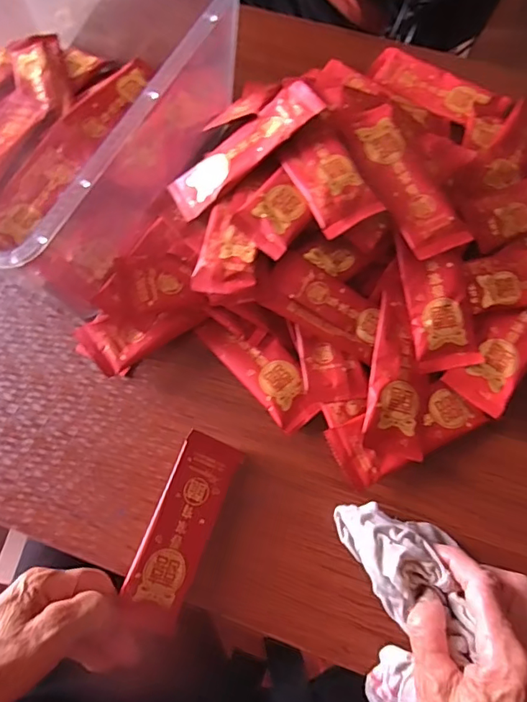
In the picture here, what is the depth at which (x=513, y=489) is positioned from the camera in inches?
15.02

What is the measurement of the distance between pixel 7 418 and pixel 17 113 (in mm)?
277

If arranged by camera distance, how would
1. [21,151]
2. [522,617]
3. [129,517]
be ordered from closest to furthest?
[522,617] < [129,517] < [21,151]

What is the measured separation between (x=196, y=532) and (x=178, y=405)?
0.100 metres

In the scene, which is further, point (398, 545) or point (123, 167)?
point (123, 167)

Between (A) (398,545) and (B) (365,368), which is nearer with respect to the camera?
(A) (398,545)

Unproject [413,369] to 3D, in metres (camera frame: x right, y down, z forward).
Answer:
(0.115, 0.014, 0.382)

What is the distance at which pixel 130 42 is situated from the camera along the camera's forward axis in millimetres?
516

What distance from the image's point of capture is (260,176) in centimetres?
39.4

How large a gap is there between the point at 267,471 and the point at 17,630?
184 mm

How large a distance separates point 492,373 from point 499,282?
0.236 feet

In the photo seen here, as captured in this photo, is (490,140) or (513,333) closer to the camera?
(513,333)

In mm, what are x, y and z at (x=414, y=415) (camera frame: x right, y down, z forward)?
(114, 48, 374)

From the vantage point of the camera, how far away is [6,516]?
373mm

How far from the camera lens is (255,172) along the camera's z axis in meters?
0.394

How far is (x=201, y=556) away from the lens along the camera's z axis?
362mm

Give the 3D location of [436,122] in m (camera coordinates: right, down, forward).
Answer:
(0.164, -0.216, 0.471)

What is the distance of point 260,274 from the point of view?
38.7 centimetres

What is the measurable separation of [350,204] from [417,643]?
11.58 inches

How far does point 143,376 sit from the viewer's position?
412 mm

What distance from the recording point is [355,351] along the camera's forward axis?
0.389m

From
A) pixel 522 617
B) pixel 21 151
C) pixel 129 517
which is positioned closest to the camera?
pixel 522 617

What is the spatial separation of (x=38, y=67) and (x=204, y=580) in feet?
1.590
